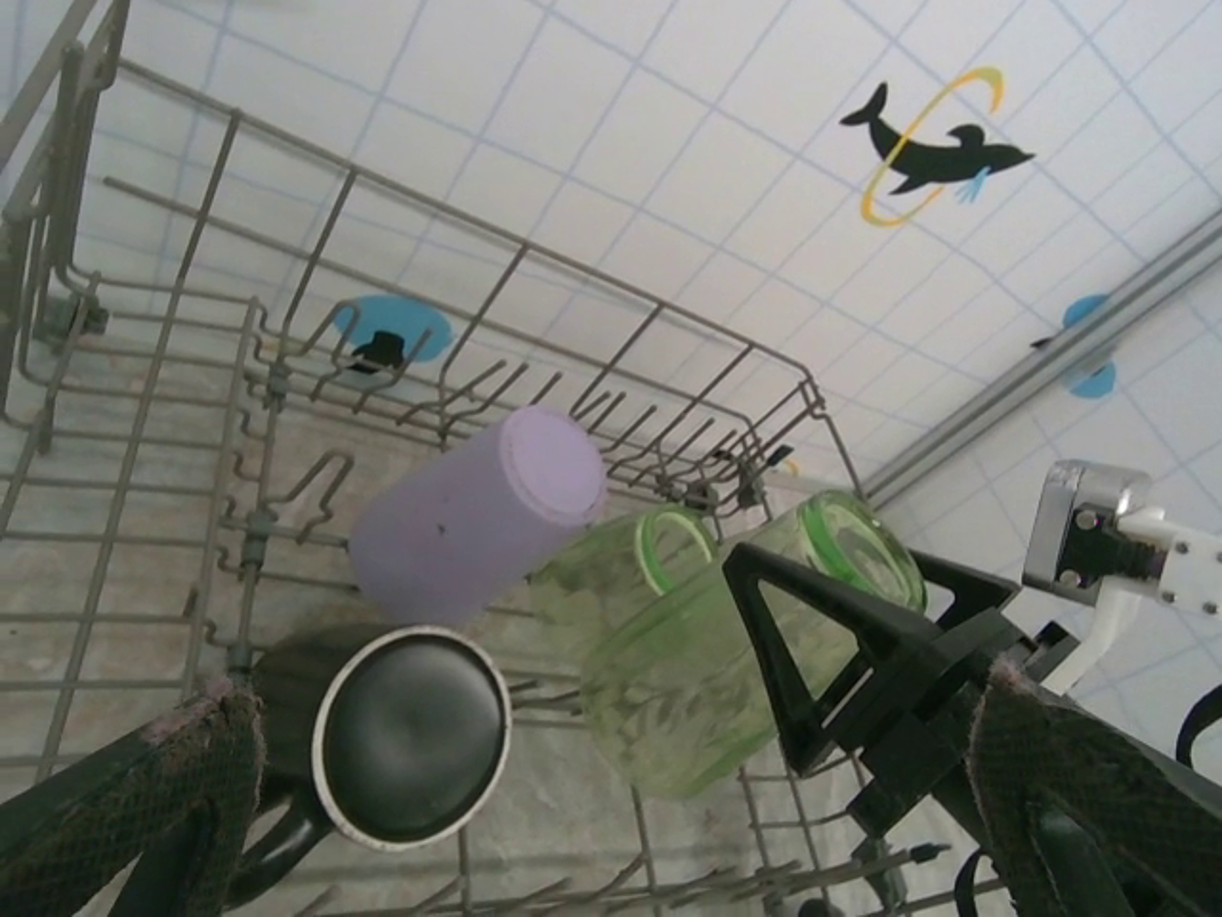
Q: Which vertical rule-of-thirds line is the black mug farther from: left or right?
[A] left
[B] right
A: B
Q: To drop the black mug out of the shot soonest, which way should the camera pan, right or left?
[A] left
[B] right
A: B
